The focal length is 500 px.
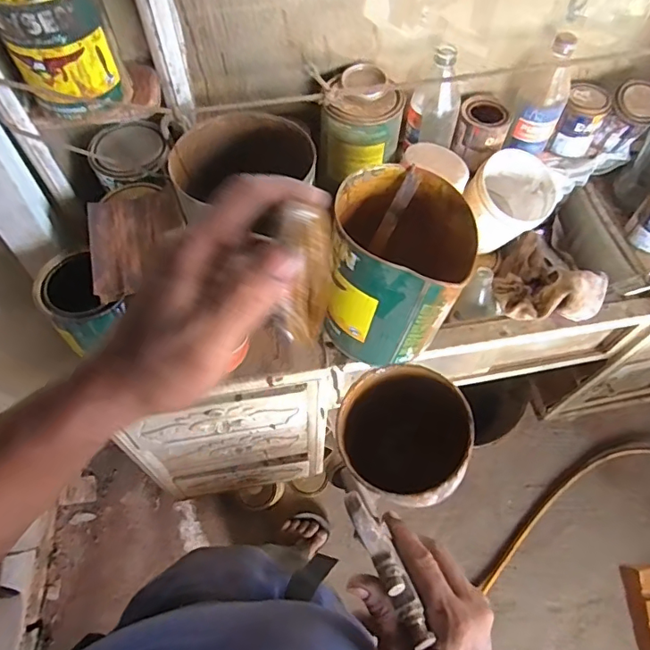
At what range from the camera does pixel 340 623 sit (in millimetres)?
380

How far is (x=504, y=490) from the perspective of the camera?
135.0 centimetres

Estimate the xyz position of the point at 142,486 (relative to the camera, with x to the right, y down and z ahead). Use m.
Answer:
(-0.486, 0.429, 1.336)

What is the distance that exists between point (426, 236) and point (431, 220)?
19 millimetres

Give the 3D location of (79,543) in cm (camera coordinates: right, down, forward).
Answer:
(-64.4, 57.2, 131.4)

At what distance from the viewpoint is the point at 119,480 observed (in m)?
1.337

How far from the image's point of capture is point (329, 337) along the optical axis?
692mm

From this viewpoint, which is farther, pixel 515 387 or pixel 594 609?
pixel 594 609

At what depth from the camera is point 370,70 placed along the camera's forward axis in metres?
0.639

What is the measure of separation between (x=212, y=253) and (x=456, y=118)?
0.560m

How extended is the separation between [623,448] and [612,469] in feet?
0.212

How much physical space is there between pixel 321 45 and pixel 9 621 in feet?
3.601

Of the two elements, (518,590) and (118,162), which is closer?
(118,162)

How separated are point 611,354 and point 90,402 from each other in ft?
2.804

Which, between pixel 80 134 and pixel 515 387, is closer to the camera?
pixel 80 134

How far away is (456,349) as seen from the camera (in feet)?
2.321

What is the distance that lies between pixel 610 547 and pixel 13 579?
146.6 cm

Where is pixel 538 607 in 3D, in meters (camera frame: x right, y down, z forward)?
(0.546, 0.721, 1.281)

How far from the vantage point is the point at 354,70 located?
2.075 ft

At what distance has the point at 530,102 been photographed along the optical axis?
691 mm

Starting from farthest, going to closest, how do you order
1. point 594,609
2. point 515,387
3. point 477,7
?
point 594,609 → point 515,387 → point 477,7

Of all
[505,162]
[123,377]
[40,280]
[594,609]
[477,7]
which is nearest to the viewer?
[123,377]

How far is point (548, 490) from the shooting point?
4.422 feet
